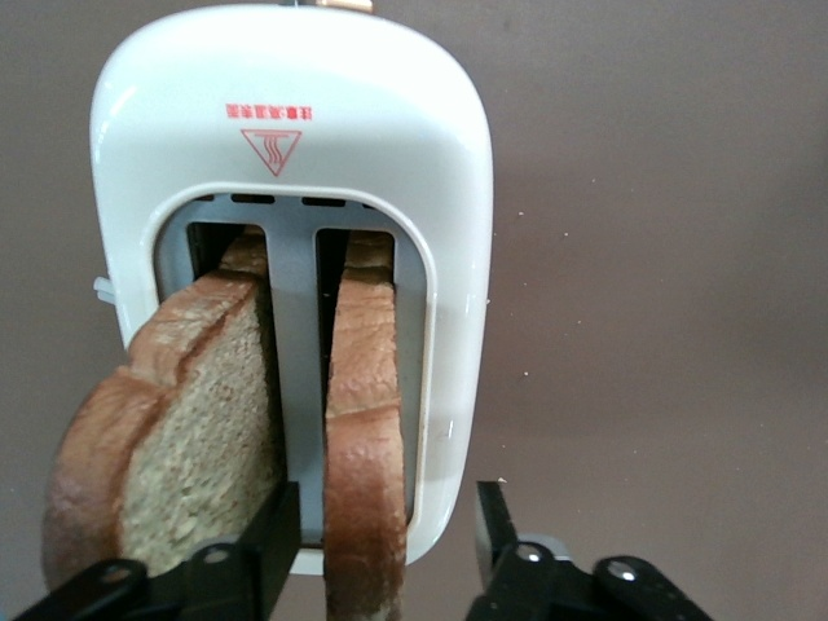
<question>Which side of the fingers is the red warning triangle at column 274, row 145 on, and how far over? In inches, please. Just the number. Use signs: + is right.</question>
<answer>-1.2</answer>
